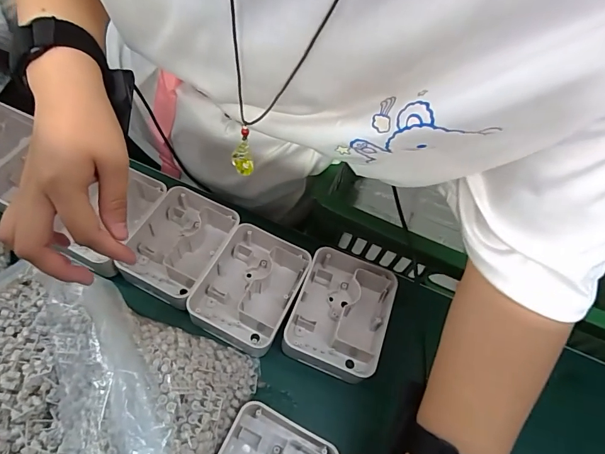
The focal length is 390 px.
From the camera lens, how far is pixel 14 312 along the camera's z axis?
33.6 cm

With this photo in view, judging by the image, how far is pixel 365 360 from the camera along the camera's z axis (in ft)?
1.404

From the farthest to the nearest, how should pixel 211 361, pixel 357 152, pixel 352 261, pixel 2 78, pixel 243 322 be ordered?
pixel 2 78 > pixel 352 261 > pixel 243 322 > pixel 211 361 > pixel 357 152

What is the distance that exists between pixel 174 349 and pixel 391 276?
0.813 ft

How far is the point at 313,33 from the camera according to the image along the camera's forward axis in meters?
0.209

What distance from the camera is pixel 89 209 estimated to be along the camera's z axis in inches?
9.27

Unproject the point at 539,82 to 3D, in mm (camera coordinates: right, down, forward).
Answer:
(107, -65, 190)

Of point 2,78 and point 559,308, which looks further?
point 2,78

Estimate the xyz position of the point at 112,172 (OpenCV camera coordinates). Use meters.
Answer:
(-0.125, -0.035, 0.246)

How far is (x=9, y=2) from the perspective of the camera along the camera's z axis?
64.1 centimetres

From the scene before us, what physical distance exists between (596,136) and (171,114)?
373mm

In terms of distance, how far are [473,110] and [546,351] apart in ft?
0.556

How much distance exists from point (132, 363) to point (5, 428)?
122 millimetres

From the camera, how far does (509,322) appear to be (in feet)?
0.894

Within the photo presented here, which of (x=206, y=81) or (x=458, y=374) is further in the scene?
(x=458, y=374)

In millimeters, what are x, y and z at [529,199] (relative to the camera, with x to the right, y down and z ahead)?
(132, -16, 241)

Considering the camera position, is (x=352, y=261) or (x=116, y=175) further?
(x=352, y=261)

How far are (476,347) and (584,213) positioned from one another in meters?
0.115

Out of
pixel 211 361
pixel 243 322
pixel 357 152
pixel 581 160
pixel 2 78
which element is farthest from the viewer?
pixel 2 78

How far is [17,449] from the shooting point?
300mm

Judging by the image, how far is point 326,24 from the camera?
0.204 m

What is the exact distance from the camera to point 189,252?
0.469 meters

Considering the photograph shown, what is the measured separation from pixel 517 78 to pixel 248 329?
1.101 feet
